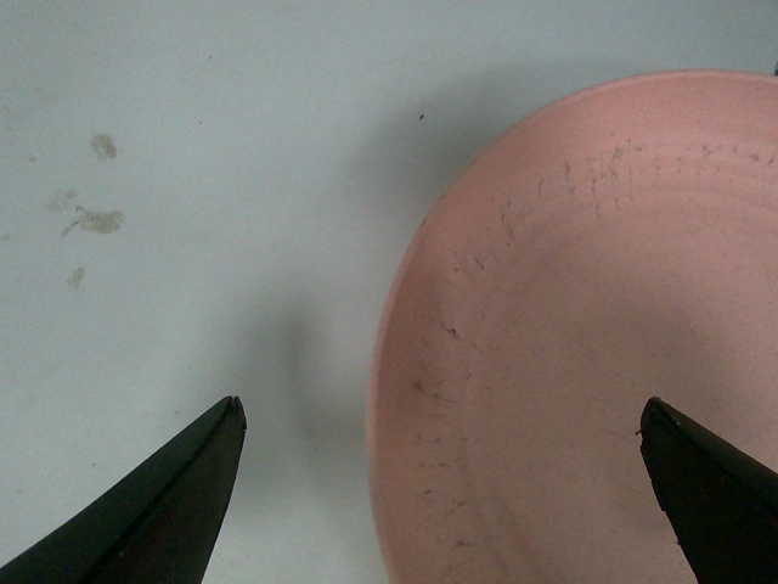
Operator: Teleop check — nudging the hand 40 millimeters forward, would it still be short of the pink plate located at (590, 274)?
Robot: yep
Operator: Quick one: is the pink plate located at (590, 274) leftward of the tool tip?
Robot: nope
